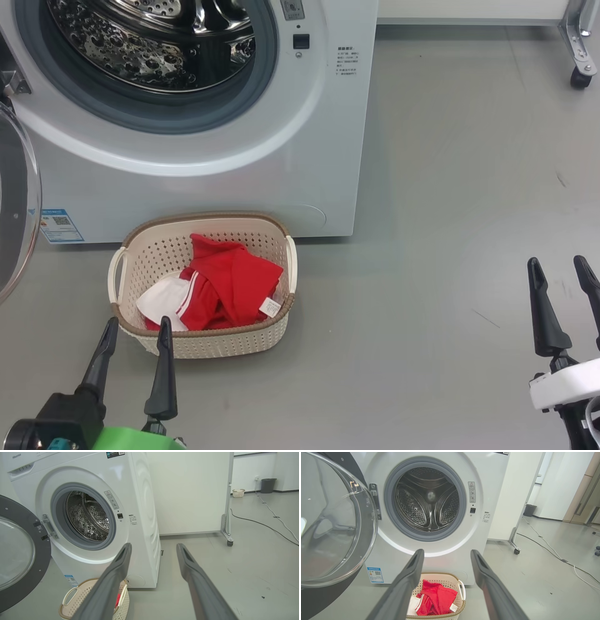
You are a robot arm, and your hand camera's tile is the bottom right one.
how about the washing machine @ (x=492, y=485), is it farther than 70 cm from the camera
(yes/no)
Answer: no
The surface at (x=552, y=467) — depth?
Answer: 268.1 cm
What depth would a depth sensor at the camera report for the surface at (x=561, y=562)?
Answer: 111.6 cm
